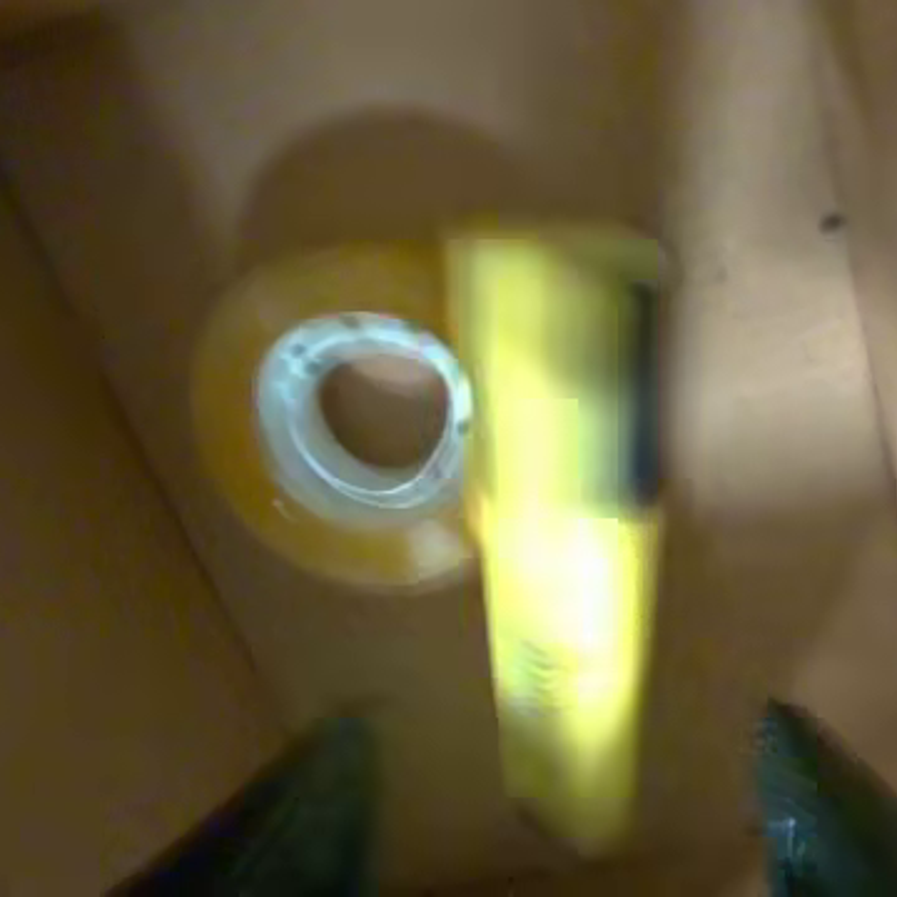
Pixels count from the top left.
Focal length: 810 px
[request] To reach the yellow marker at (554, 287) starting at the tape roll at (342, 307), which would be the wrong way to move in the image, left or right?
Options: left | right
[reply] left
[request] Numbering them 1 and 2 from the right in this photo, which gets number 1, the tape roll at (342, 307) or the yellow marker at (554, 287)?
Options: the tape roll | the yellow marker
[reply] the yellow marker
